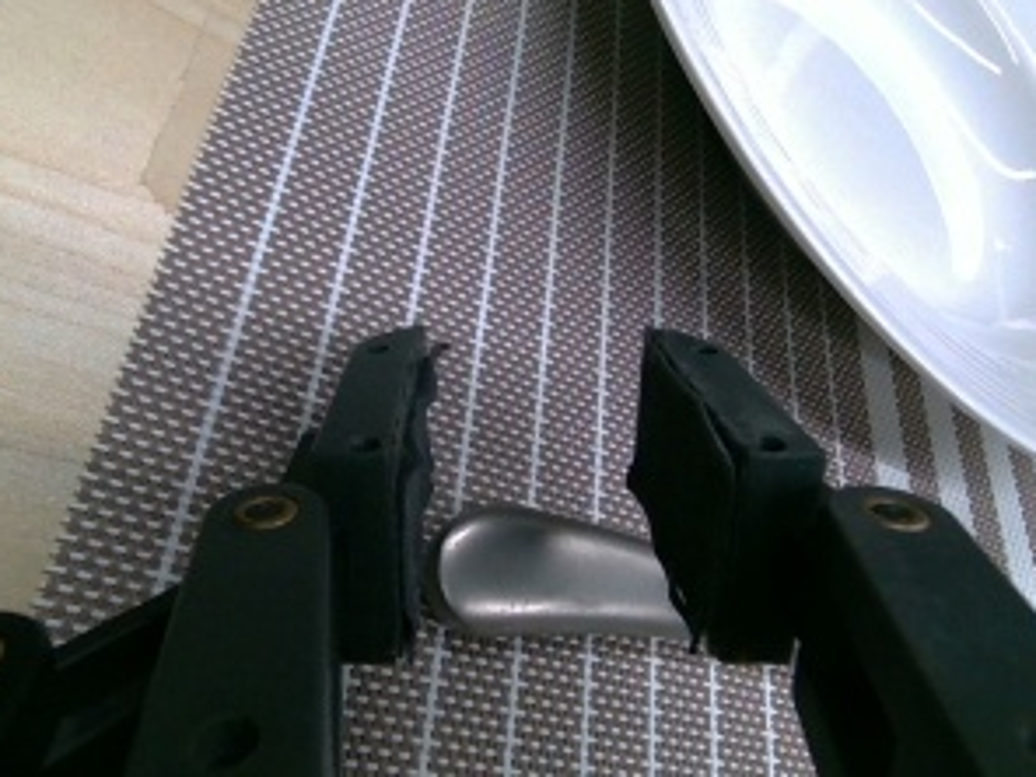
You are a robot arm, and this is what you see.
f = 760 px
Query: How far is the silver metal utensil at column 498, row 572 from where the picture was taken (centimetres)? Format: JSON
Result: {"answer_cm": 11.3}
